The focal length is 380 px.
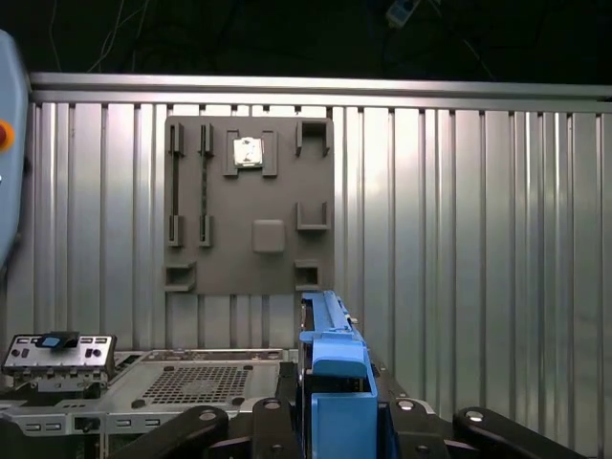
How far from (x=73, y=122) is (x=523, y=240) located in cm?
58.9

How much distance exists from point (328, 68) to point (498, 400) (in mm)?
1163

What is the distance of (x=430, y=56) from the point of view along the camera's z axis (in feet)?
4.359

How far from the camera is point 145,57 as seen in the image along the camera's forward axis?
4.240 feet

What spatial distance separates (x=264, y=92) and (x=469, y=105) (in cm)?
26.2

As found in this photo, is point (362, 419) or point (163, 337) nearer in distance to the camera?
point (362, 419)

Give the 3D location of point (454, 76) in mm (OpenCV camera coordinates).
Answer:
(528, -561, 1335)

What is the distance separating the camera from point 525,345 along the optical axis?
48.5cm

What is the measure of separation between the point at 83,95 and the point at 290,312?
36.9cm

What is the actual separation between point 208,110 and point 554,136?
0.448 m

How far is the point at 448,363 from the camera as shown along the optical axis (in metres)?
0.480

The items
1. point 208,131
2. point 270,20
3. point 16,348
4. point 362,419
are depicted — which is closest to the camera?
point 362,419

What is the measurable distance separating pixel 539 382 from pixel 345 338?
1.572ft

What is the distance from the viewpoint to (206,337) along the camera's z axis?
463mm

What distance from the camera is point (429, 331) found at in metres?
0.479

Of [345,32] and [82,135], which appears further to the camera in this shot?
[345,32]

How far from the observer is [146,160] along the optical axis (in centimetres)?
46.4

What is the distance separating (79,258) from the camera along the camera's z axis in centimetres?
46.0

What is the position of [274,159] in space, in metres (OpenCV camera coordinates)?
(-0.037, -0.090, 0.453)

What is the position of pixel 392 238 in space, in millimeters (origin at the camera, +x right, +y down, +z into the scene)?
(109, 5, 479)

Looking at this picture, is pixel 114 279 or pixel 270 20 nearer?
pixel 114 279

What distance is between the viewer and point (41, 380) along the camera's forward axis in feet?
1.091

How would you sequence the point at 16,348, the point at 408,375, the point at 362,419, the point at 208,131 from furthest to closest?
the point at 408,375 → the point at 208,131 → the point at 16,348 → the point at 362,419
